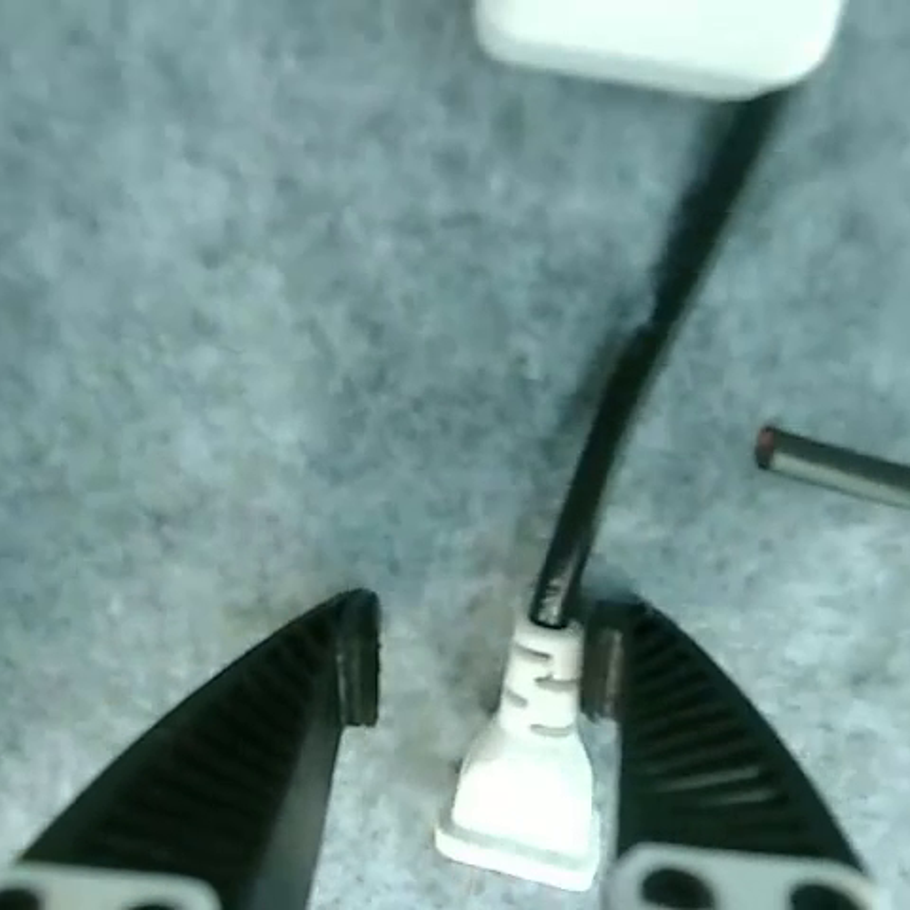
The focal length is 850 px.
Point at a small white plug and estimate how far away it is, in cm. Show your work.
Pixel: (520, 819)
Endpoints: (509, 875), (574, 625)
Size in the image = sqrt((574 - 509)**2 + (875 - 625)**2) = 258 px
Real size ~ 3.5 cm
Distance = focal length * real size / size in the image = 850 * 3.5 / 258 = 11.5 cm
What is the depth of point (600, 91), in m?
0.089
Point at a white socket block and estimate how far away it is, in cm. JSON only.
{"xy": [709, 48], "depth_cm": 6.9}
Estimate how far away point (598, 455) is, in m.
0.105
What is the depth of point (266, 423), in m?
0.106
